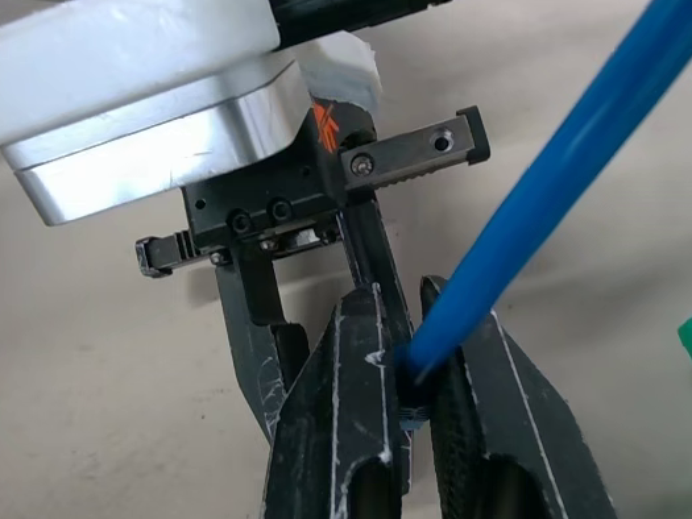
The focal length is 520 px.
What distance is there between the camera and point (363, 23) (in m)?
0.08

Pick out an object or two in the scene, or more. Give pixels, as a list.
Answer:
- blue cable [597,123]

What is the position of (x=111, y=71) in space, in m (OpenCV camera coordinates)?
(-0.031, -0.025, 0.068)

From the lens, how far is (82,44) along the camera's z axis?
66 mm

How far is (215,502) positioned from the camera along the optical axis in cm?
14.8

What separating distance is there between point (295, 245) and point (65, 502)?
103mm

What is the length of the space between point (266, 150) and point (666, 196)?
0.457ft

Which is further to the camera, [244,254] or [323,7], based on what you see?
[244,254]

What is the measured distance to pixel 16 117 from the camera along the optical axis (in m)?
0.07

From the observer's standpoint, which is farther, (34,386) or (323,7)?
(34,386)

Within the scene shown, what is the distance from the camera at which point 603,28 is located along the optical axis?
0.20 metres

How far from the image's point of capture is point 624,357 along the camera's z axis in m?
0.14

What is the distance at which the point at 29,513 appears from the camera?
15.8cm

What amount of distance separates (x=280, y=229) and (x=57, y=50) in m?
0.07

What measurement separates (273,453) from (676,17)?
61 mm

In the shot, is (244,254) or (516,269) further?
(244,254)

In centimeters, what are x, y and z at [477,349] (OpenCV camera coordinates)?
(1.8, 1.2, 7.2)

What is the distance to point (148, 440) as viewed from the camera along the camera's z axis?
0.16 m
